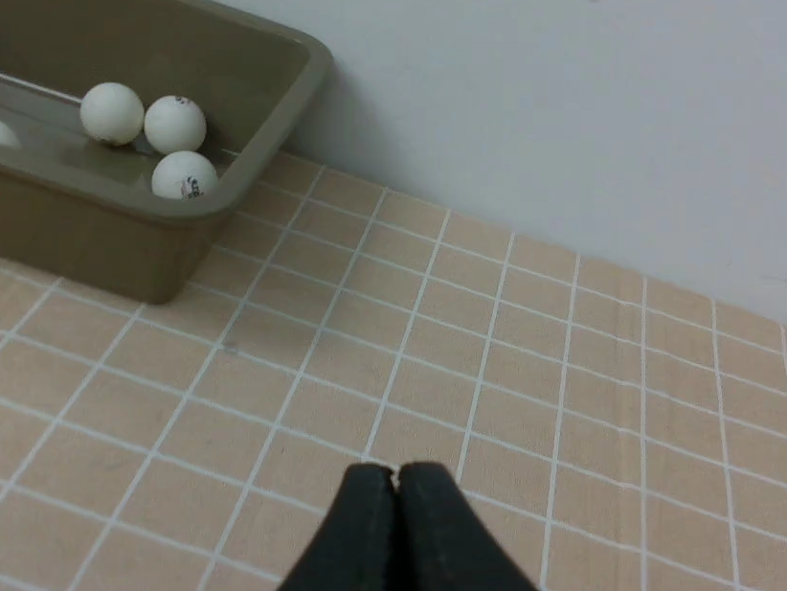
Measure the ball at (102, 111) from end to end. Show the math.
Real size ≈ 4.0 cm
Opposite edges: (80, 107), (143, 119)
Size in pixels = √((143 - 80)² + (119 - 107)²) = 64 px
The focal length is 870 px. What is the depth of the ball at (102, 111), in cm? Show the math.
Distance = focal length × real size / size in pixels = 870 × 4.0 / 64 = 54.4 cm
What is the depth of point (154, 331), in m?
0.471
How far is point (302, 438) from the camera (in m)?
0.438
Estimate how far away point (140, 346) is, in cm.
46.2
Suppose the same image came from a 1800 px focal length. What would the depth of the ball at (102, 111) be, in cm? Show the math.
Distance = focal length × real size / size in pixels = 1800 × 4.0 / 64 = 112.5 cm
